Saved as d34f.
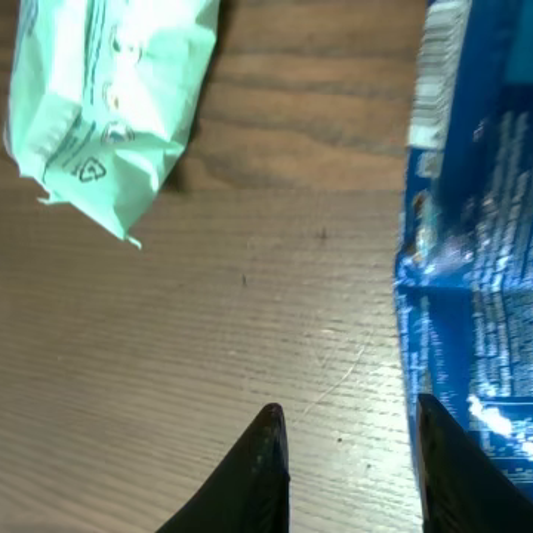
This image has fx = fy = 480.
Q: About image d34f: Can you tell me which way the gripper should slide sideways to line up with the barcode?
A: right
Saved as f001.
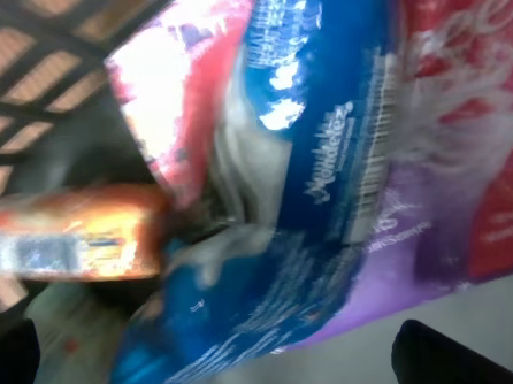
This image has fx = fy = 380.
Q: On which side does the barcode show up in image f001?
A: right
